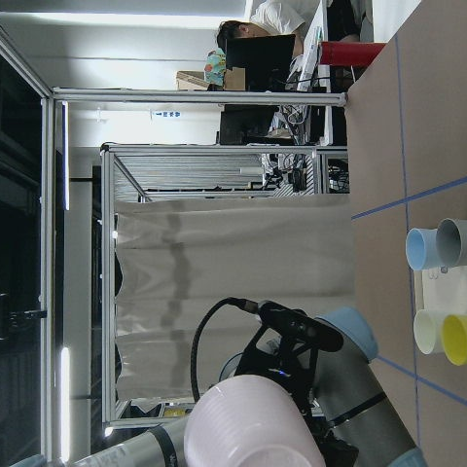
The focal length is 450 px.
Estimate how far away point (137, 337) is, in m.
1.875
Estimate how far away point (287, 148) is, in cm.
212.3
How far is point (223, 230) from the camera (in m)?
1.945
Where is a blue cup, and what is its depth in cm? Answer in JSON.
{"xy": [420, 247], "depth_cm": 79.7}
